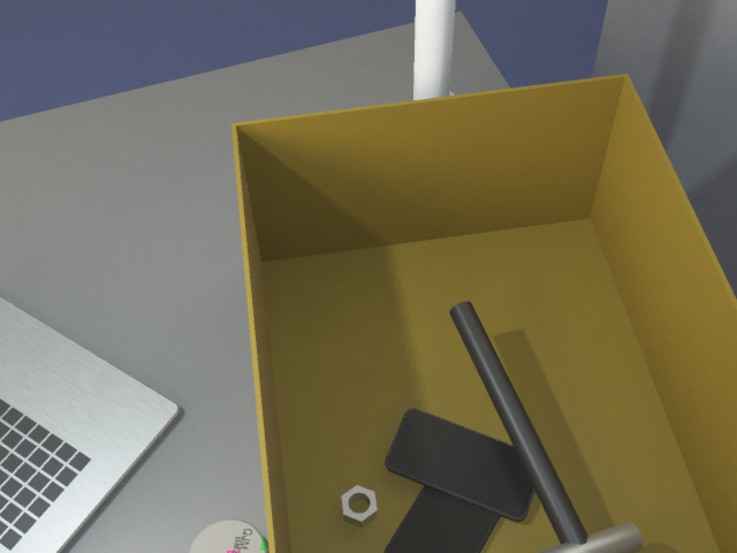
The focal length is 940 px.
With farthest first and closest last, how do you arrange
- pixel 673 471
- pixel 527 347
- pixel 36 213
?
pixel 36 213
pixel 527 347
pixel 673 471

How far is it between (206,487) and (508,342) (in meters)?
0.352

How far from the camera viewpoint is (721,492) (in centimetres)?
84.8

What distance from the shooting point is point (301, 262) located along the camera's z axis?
3.569ft

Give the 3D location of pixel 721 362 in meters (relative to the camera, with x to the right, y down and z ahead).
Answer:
(0.304, 0.074, 0.811)

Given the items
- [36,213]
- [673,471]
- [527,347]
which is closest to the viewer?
[673,471]

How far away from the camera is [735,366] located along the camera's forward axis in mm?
786

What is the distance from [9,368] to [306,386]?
320mm

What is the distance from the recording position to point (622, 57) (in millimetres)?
1466

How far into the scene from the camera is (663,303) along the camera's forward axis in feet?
3.027

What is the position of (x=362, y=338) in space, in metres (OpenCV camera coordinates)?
(-0.007, 0.067, 1.022)

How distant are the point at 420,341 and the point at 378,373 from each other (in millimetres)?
61

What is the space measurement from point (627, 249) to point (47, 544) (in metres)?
0.655

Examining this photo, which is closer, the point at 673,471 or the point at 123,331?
the point at 673,471

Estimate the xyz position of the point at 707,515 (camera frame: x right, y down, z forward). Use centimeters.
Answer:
(31.9, 22.5, 88.6)

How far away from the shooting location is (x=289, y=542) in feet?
2.847

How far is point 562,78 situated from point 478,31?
29.4cm

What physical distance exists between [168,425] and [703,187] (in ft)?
2.739

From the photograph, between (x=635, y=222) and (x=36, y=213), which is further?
(x=36, y=213)

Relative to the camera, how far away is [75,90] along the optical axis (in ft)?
8.357

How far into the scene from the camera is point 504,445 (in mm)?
919

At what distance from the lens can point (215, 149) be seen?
1.207m

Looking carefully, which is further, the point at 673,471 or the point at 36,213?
the point at 36,213
